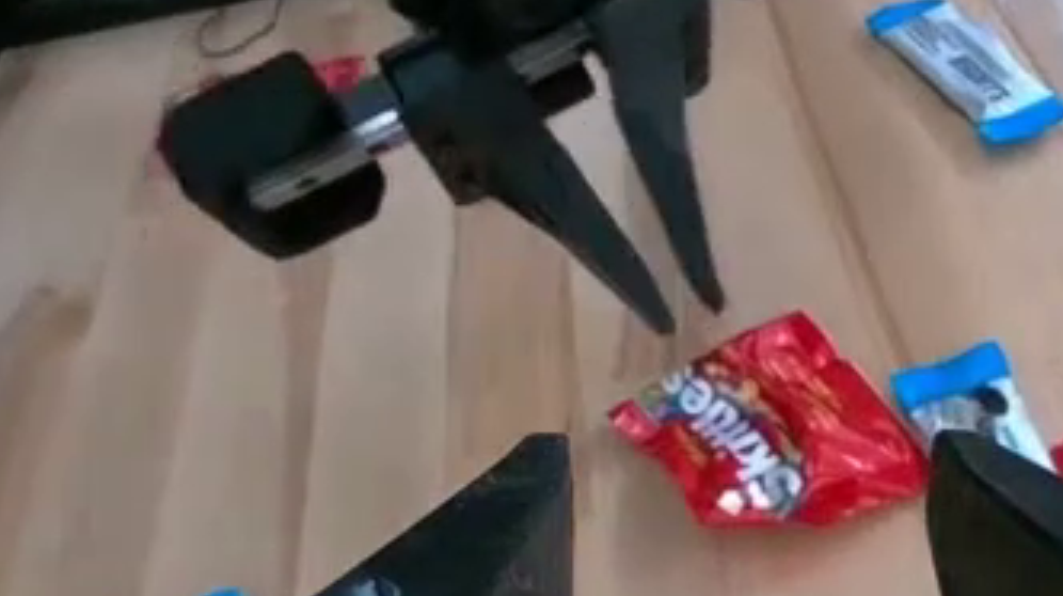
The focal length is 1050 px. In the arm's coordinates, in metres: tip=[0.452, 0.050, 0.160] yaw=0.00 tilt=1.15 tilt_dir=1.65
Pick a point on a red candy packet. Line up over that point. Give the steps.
Red candy packet: at (766, 427)
Going straight down, the gripper lands: below the image
Offset right in the image: about -0.008 m
Offset up in the image: about 0.119 m
Image right, in the arm's axes = (cos(yaw), sin(yaw)) = (cos(0.00), sin(0.00)) = (1.000, 0.000)
Image up, in the arm's axes = (-sin(yaw), cos(yaw)) = (0.000, 1.000)
Move = offset right * image right + offset up * image up = -0.008 * (1.000, 0.000) + 0.119 * (0.000, 1.000) = (-0.008, 0.119) m
New position = tip + move = (0.452, 0.050) + (-0.008, 0.119) = (0.444, 0.169) m
Distance to move = sqrt((-0.008)^2 + 0.119^2) = 0.119 m
Lined up before moving (within 0.02 m)? 0.119 >= 0.02, so no
